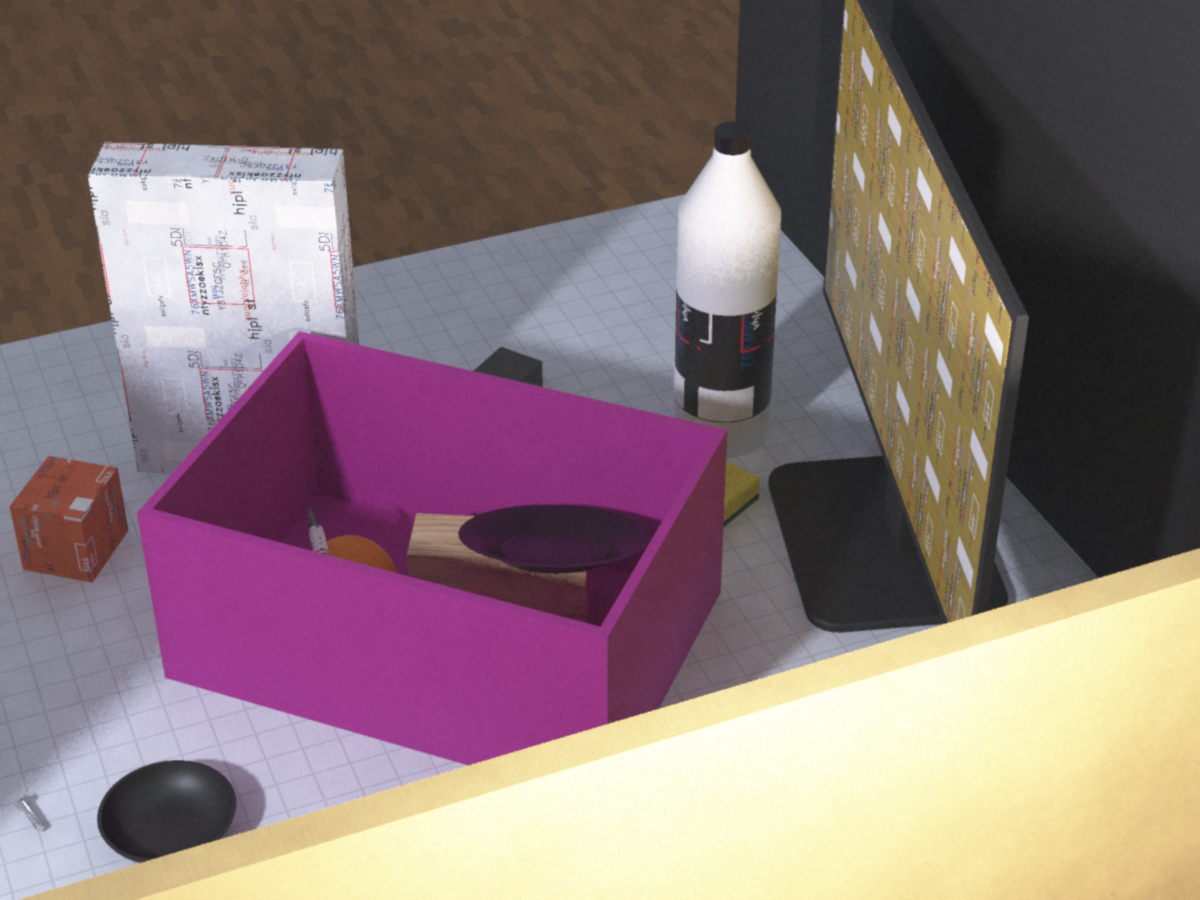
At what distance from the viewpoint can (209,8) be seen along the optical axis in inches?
173.14

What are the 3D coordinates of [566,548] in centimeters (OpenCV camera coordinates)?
(-2.6, 7.8, 172.2)

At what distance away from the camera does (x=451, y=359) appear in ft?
6.863

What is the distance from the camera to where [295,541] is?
187.2 centimetres

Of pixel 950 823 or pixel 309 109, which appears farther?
pixel 309 109

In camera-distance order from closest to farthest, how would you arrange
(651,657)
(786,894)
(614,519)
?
(786,894), (651,657), (614,519)

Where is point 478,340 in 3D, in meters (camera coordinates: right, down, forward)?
(-0.118, -0.106, 2.117)

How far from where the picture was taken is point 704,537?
172.7 cm

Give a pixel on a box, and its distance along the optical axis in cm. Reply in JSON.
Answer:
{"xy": [215, 275], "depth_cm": 181.8}

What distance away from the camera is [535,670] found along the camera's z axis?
1.574 m

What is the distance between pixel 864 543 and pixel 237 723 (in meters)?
0.548

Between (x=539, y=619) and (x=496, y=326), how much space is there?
0.644m

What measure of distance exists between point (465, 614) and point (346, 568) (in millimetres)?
95

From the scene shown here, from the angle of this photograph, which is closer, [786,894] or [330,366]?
[786,894]

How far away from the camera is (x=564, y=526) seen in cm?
176.4

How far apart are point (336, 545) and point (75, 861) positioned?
32.4 centimetres

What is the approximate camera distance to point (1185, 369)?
5.382 ft

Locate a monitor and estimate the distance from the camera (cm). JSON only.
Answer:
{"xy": [909, 369], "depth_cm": 171.3}

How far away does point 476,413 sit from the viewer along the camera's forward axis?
5.897ft
